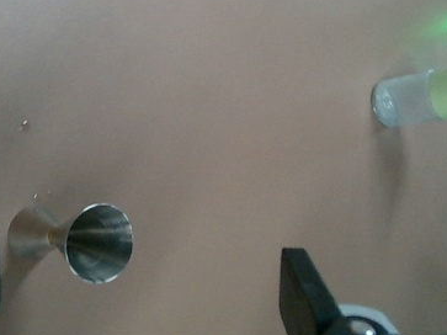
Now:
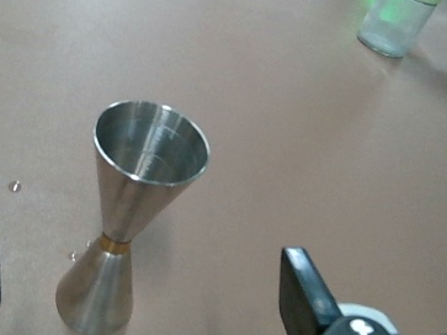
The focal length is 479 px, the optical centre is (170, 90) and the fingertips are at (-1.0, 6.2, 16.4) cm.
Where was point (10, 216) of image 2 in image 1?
[10, 152]
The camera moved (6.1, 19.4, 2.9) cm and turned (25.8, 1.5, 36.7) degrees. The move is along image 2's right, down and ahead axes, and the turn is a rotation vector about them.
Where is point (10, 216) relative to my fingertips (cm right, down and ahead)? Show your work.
In image 1: (10, 152)
Lens distortion: small
With the camera's turn undone = (10, 152) rotated by (-25.8, -1.5, -36.7) degrees = (122, 508)
Shift in y = 508 - 216 = 292 px
Pixels from centre = 508 - 90 = 418 px
Depth = (focal length · move down - pixels from centre · move ahead) / shift = (479 · 19.4 - 418 · 2.9) / 292 = (9292.6 - 1212.2) / 292 = 8080.4 / 292 = 27.7 cm
Right of the camera = (x - centre x) · depth / focal length = (10 - 170) · 27.7 / 479 = -9.3 cm
Down from the camera = (y - centre y) · depth / focal length = (216 - 90) · 27.7 / 479 = 7.3 cm
Offset = (right, down, depth) - fingertips = (-9.3, 7.3, 27.7) - (-1.0, 6.2, 16.4) = (-8.3, 1.1, 11.3) cm
Is that point where the fingertips would close? no
